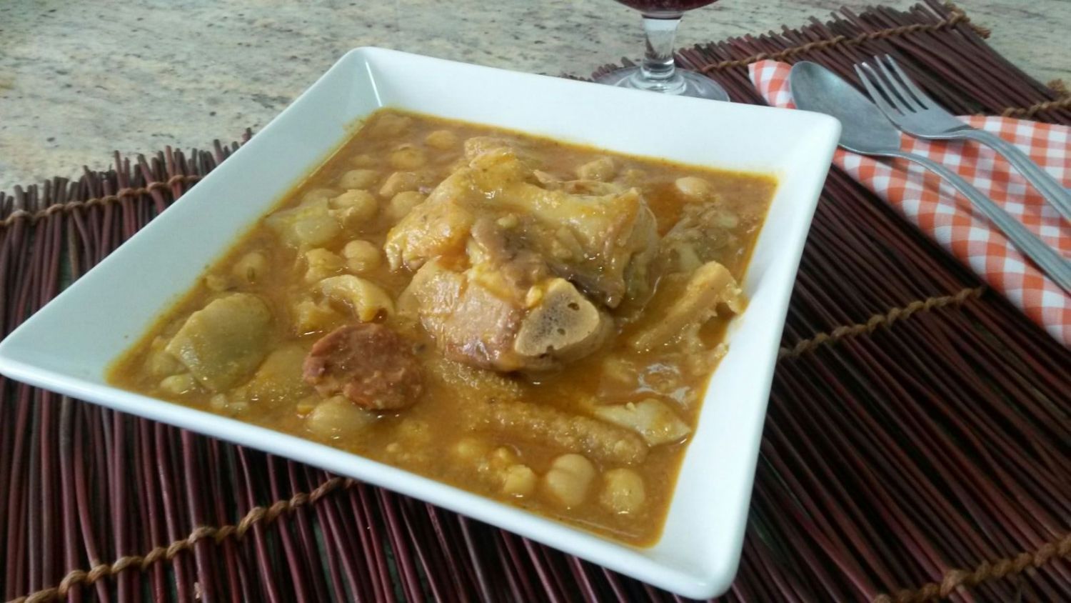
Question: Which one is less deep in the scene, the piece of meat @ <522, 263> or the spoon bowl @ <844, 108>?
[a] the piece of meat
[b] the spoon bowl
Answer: [a]

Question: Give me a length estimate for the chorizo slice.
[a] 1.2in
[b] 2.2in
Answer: [a]

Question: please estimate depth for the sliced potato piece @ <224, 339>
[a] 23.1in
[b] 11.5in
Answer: [b]

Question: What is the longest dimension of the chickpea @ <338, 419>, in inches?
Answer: 0.7in

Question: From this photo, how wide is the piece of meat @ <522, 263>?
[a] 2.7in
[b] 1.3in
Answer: [a]

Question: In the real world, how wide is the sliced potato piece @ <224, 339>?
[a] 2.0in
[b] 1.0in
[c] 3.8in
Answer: [b]

